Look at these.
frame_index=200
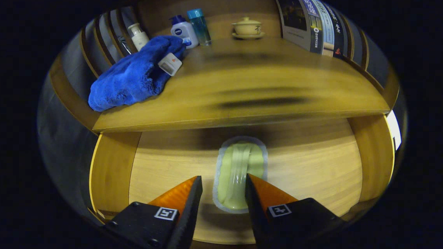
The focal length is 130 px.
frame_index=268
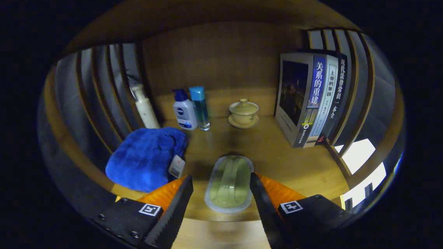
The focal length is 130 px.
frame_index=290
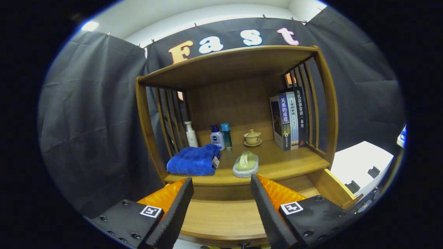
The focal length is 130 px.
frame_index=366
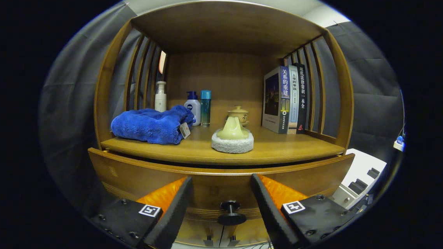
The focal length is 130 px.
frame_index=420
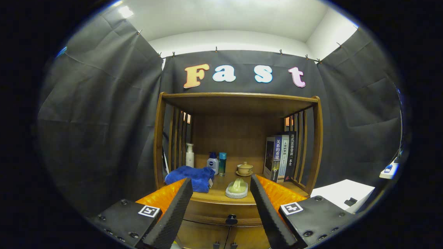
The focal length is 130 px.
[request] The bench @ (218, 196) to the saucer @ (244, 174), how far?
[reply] The distance from the bench @ (218, 196) to the saucer @ (244, 174) is 26.2 cm.
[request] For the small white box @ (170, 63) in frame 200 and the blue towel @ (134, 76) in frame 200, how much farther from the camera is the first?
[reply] Relative to the blue towel @ (134, 76) in frame 200, the small white box @ (170, 63) in frame 200 is further back by 5.7 cm.
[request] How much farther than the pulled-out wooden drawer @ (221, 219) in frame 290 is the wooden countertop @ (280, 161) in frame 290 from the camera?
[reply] Compared with the pulled-out wooden drawer @ (221, 219) in frame 290, the wooden countertop @ (280, 161) in frame 290 is farther from the lens by 11.2 cm.
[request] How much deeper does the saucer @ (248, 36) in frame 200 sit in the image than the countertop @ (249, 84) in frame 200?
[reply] From the viewpoint, the saucer @ (248, 36) in frame 200 is farther than the countertop @ (249, 84) in frame 200 by approximately 11.0 cm.
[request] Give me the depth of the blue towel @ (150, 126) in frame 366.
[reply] Seen from the camera, the blue towel @ (150, 126) in frame 366 lies at a depth of 21.1 cm.
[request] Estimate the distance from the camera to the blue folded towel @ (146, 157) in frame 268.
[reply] Seen from the camera, the blue folded towel @ (146, 157) in frame 268 lies at a depth of 20.5 cm.
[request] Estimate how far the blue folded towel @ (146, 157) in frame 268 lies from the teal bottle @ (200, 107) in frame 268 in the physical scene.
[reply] The teal bottle @ (200, 107) in frame 268 and the blue folded towel @ (146, 157) in frame 268 are 19.5 cm apart.
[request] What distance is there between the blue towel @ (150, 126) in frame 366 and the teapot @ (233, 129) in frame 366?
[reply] The straight-line distance between the blue towel @ (150, 126) in frame 366 and the teapot @ (233, 129) in frame 366 is 15.4 cm.
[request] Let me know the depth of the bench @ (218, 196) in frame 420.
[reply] The camera sees the bench @ (218, 196) in frame 420 at a depth of 37.6 cm.
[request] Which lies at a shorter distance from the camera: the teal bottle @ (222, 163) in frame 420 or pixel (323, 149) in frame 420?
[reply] Depth-wise, of the teal bottle @ (222, 163) in frame 420 and pixel (323, 149) in frame 420, the nearer is the teal bottle @ (222, 163) in frame 420.
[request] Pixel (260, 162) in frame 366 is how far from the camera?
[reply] From where the picture was taken, pixel (260, 162) in frame 366 is about 18.1 cm away.
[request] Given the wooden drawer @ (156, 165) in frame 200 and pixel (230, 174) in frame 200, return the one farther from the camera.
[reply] Between pixel (230, 174) in frame 200 and the wooden drawer @ (156, 165) in frame 200, the one that lies farther from the camera is the wooden drawer @ (156, 165) in frame 200.
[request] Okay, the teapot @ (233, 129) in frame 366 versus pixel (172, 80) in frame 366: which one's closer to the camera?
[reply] Of the teapot @ (233, 129) in frame 366 and pixel (172, 80) in frame 366, the one in front from the camera's view is the teapot @ (233, 129) in frame 366.
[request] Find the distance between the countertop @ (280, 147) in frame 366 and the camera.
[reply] The depth of the countertop @ (280, 147) in frame 366 is 23.1 cm.
